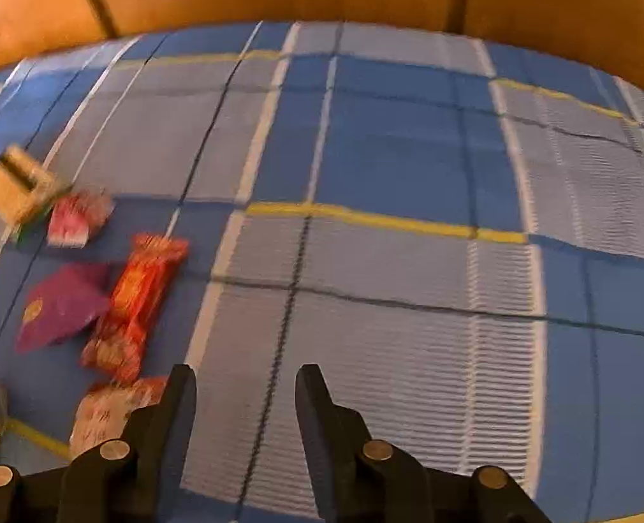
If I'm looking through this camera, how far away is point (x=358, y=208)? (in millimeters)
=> 214
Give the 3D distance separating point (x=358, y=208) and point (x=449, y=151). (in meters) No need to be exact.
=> 0.08
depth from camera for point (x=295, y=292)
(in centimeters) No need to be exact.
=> 19
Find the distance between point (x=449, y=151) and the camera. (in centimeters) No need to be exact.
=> 23
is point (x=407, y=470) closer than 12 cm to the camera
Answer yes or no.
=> yes
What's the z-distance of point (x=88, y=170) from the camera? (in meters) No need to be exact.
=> 0.24
